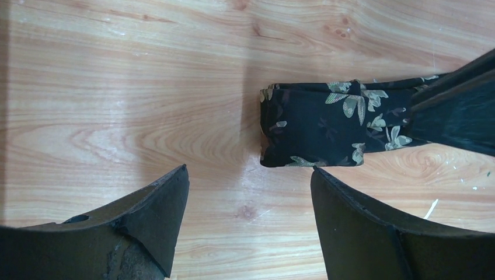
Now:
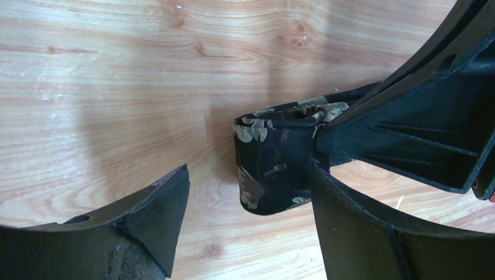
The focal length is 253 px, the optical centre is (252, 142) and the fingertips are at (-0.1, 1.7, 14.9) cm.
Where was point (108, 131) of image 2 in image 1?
[174, 88]
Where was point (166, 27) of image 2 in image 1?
[232, 9]
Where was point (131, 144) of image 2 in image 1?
[191, 101]
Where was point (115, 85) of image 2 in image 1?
[186, 51]
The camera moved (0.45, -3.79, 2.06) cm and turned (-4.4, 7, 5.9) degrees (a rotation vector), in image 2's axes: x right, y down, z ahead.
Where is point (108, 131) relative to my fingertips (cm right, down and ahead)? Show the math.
Match in image 1: (174, 88)
Lens distortion: small
Corrected for the turn = (174, 88) rotated by (4.4, -7, -5.9) degrees = (130, 75)
Shift in y = 75 − 131 = -56 px
Pixels from centre = 75 − 142 = -67 px
Depth = (focal length × move down − pixels from centre × move ahead) ÷ shift = (253 × (-3.79) − (-67) × 2.06) ÷ (-56) = (-958.87 − (-138.02)) ÷ (-56) = -820.85 ÷ (-56) = 14.7 cm
Right of the camera = (x − centre x) × depth ÷ focal length = (108 − 252) × 14.7 ÷ 253 = -8.4 cm
Down from the camera = (y − centre y) × depth ÷ focal length = (131 − 142) × 14.7 ÷ 253 = -0.6 cm
From the fingertips = (right, down, depth) − fingertips = (-8.4, -0.6, 14.7) − (-0.1, 1.7, 14.9) = (-8.3, -2.3, -0.2) cm
Is that point where the fingertips would close? no
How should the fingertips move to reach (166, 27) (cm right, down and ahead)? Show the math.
Match in image 1: (232, 9)
Lens distortion: small
Corrected for the turn = (232, 9) rotated by (4.4, -7, -5.9) degrees = (183, -15)
Shift in y = -15 − 27 = -42 px
Pixels from centre = -15 − 142 = -157 px
Depth = (focal length × move down − pixels from centre × move ahead) ÷ shift = (253 × (-3.79) − (-157) × 2.06) ÷ (-42) = (-958.87 − (-323.42)) ÷ (-42) = -635.45 ÷ (-42) = 15.1 cm
Right of the camera = (x − centre x) × depth ÷ focal length = (166 − 252) × 15.1 ÷ 253 = -5.1 cm
Down from the camera = (y − centre y) × depth ÷ focal length = (27 − 142) × 15.1 ÷ 253 = -6.9 cm
From the fingertips = (right, down, depth) − fingertips = (-5.1, -6.9, 15.1) − (-0.1, 1.7, 14.9) = (-5.0, -8.6, 0.2) cm
Is that point where the fingertips would close? no
